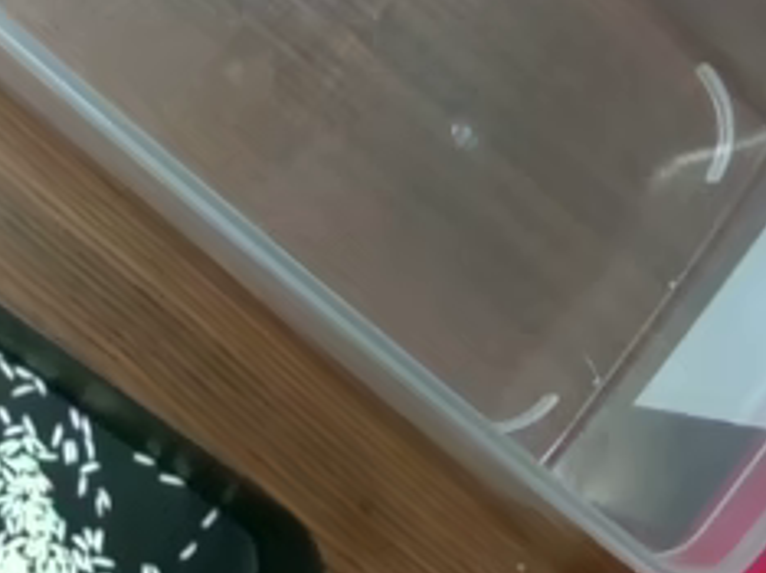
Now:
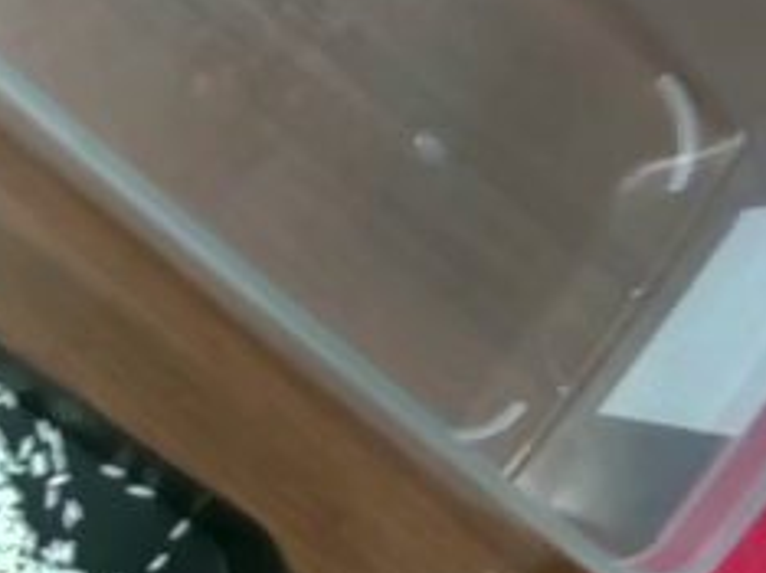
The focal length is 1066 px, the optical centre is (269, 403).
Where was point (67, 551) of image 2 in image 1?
[97, 539]
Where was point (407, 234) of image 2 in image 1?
[441, 223]
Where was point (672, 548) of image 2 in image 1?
[707, 541]
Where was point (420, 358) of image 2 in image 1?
[453, 349]
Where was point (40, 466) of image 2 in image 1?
[72, 454]
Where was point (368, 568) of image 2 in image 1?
[399, 559]
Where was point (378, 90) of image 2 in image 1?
[413, 77]
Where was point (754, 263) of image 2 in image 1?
out of view
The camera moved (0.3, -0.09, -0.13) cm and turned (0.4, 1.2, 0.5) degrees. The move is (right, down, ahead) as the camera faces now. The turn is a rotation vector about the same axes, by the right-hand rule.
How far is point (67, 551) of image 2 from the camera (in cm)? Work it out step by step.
In image 1: (97, 539)
Lens distortion: small
Without the rotation = (97, 539) rotated by (-0.4, -1.2, -0.5) degrees = (75, 549)
Disparity in x = 75 - 67 = 8 px, too small to triangulate
Depth by eye: about 30.8 cm
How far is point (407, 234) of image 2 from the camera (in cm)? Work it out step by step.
In image 1: (441, 223)
Lens distortion: small
Without the rotation = (441, 223) rotated by (-0.4, -1.2, -0.5) degrees = (416, 230)
Disparity in x = 416 - 407 = 9 px, too small to triangulate
Depth by eye: about 33.2 cm
